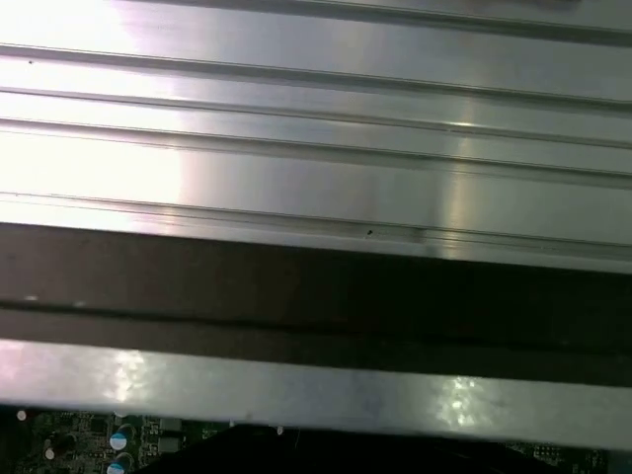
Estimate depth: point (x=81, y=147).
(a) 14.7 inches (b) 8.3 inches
b
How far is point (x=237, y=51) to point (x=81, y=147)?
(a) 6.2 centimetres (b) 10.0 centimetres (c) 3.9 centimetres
b
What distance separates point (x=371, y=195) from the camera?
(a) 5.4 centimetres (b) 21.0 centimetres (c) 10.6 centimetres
b
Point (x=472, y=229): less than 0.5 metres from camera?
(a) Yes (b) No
a
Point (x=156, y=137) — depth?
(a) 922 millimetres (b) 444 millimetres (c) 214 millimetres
c
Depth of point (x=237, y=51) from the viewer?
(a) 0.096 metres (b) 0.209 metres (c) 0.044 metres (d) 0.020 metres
b
